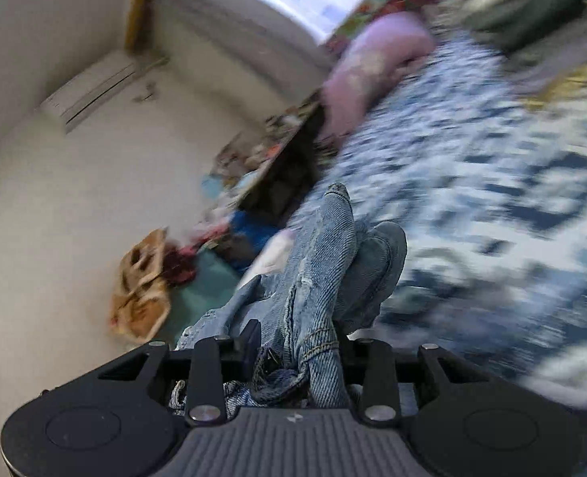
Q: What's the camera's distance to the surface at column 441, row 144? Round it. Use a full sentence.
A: Measured from the camera, the surface at column 441, row 144 is 49 centimeters away.
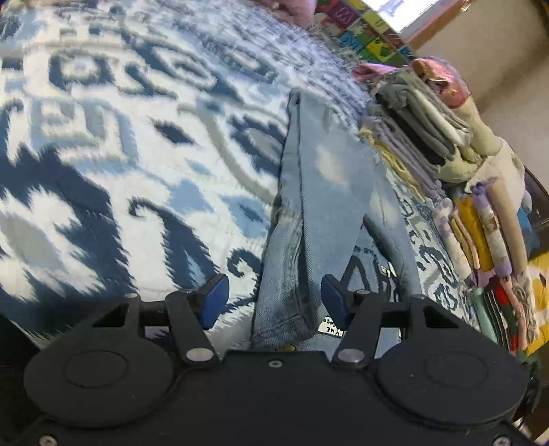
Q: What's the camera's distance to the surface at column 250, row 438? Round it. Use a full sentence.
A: Measured from the camera, the surface at column 250, row 438 is 3 centimeters away.
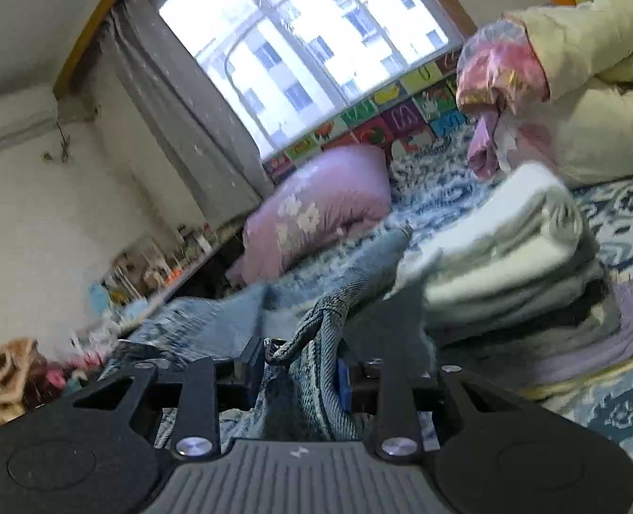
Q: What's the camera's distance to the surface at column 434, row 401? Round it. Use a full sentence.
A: Measured from the camera, the surface at column 434, row 401 is 8 centimeters away.
